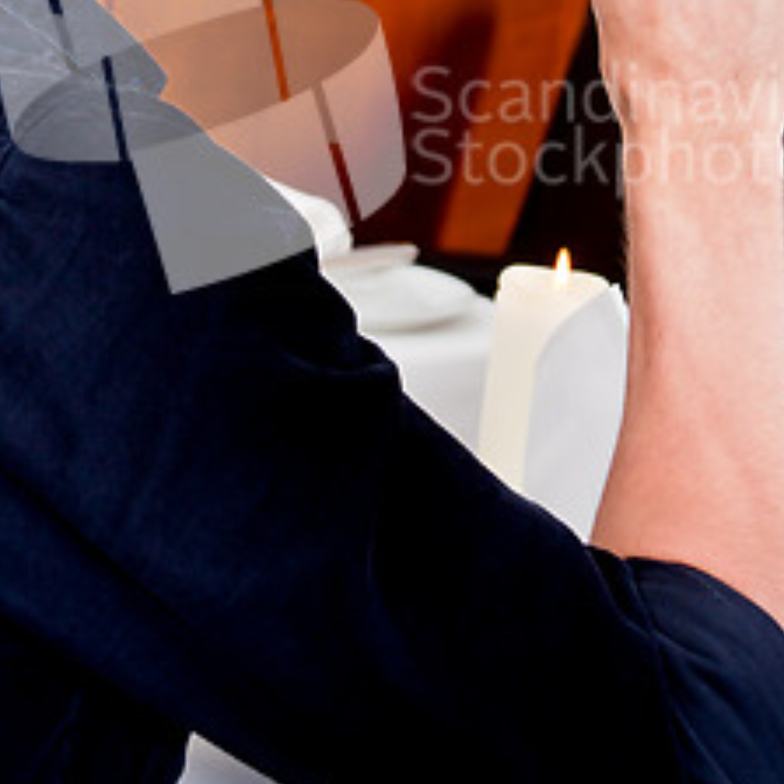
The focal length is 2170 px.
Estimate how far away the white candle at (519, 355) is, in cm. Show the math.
Edge pixels: (569, 253), (483, 462)
Actual size ≈ 11.8 cm
Apparent size = √((569 − 483)² + (462 − 253)²) = 226 px
Depth = focal length × actual size ÷ apparent size = 2170 × 11.8 ÷ 226 = 113.3 cm
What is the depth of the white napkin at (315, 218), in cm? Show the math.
Edge pixels: (268, 177), (326, 263)
Actual size ≈ 7.9 cm
Apparent size = √((326 − 268)² + (263 − 177)²) = 104 px
Depth = focal length × actual size ÷ apparent size = 2170 × 7.9 ÷ 104 = 164.8 cm
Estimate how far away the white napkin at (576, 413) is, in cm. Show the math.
Edge pixels: (614, 286), (579, 537)
Actual size ≈ 13.6 cm
Apparent size = √((614 − 579)² + (537 − 286)²) = 253 px
Depth = focal length × actual size ÷ apparent size = 2170 × 13.6 ÷ 253 = 116.6 cm
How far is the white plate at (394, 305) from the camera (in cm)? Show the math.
Edge pixels: (346, 299), (478, 296)
Actual size ≈ 9.4 cm
Apparent size = √((478 − 346)² + (299 − 296)²) = 132 px
Depth = focal length × actual size ÷ apparent size = 2170 × 9.4 ÷ 132 = 154.5 cm
